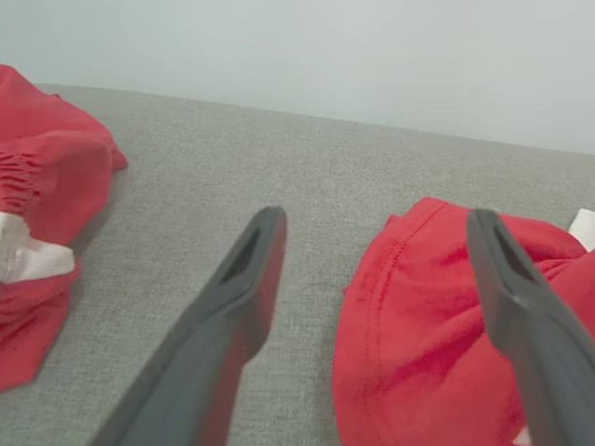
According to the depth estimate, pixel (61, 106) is 30 cm from the camera.
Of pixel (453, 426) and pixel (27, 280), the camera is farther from pixel (27, 280).
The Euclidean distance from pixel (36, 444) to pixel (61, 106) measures 20 cm.
